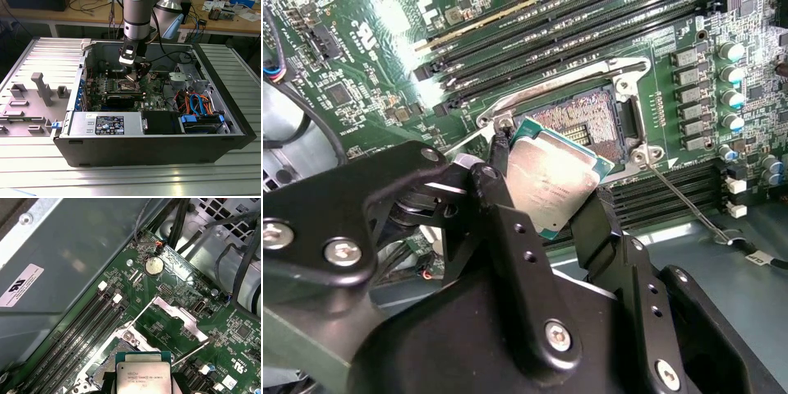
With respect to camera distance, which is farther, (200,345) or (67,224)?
(200,345)

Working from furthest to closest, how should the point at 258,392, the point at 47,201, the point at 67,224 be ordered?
the point at 258,392
the point at 67,224
the point at 47,201

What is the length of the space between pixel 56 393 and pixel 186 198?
0.266 meters

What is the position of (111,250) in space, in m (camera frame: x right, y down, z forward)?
(-0.020, -0.047, 0.196)

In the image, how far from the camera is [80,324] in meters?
0.212

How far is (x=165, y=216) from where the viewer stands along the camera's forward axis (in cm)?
23.7

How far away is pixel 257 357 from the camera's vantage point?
205mm

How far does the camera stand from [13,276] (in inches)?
3.74

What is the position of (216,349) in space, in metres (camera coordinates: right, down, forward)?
(0.095, 0.059, 0.210)

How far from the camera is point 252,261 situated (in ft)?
0.757

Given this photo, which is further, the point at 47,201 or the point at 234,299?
the point at 234,299

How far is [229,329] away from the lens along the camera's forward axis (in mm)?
211

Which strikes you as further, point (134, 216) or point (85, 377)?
point (85, 377)

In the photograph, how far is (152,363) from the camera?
0.141m

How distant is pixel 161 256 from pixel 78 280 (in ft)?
0.320

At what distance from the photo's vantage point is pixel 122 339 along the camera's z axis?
20.8 cm

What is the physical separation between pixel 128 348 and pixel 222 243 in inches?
6.66

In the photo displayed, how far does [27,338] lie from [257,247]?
0.691ft

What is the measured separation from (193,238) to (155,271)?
69 millimetres

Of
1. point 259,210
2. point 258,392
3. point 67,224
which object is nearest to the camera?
point 67,224

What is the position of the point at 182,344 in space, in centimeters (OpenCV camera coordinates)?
(5.7, 5.3, 21.0)

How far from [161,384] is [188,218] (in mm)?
198

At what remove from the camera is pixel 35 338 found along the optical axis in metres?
0.200
